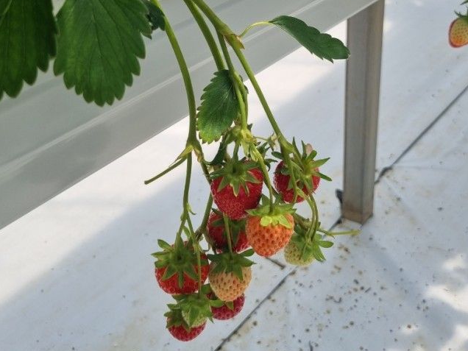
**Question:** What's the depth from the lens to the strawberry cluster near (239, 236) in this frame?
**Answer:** 68.8 centimetres

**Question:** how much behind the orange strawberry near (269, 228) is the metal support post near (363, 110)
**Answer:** 95.6 centimetres

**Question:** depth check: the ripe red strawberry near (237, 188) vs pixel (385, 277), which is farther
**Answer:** Pixel (385, 277)

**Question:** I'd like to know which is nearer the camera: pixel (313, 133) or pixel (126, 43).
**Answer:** Pixel (126, 43)

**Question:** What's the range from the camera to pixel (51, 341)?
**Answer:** 141.1 centimetres

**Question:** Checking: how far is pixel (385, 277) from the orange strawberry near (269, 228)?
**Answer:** 96.9 centimetres

